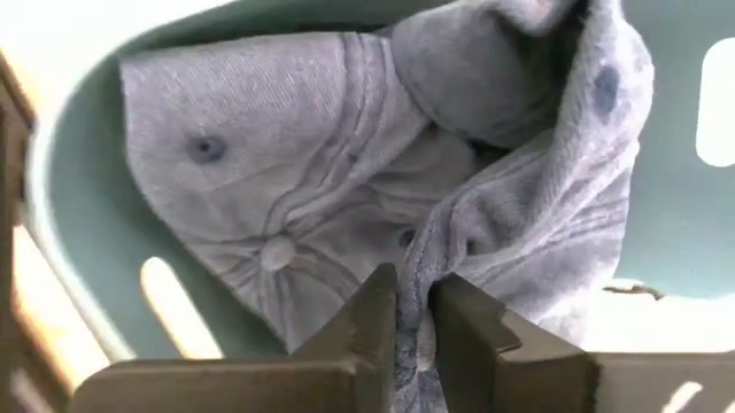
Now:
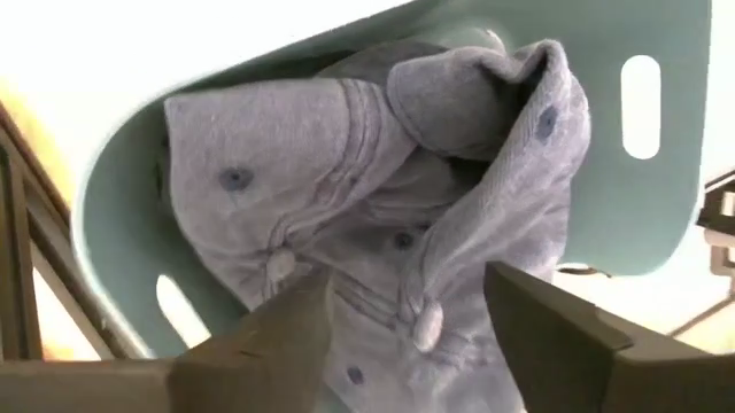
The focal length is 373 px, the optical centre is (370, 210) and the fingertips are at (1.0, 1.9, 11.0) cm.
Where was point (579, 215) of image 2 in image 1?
[636, 229]
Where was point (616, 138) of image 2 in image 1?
[688, 141]
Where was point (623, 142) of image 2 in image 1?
[697, 147]
